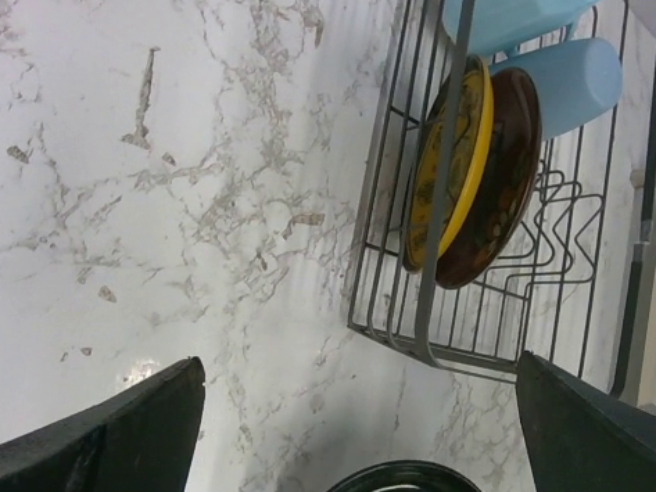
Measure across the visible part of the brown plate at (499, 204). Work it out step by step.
Physical span ≈ 13.5 cm
Edges: (469, 281), (528, 76)
Apparent span = √((528 - 469)² + (281 - 76)²) = 213 px
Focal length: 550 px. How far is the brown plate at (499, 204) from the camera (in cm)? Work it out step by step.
Distance = focal length × physical span / apparent span = 550 × 13.5 / 213 = 34.9 cm
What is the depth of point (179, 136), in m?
0.334
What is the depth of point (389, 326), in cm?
43.5
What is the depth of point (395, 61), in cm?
44.0
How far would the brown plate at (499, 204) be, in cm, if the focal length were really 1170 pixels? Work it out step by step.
Distance = focal length × physical span / apparent span = 1170 × 13.5 / 213 = 74.2 cm
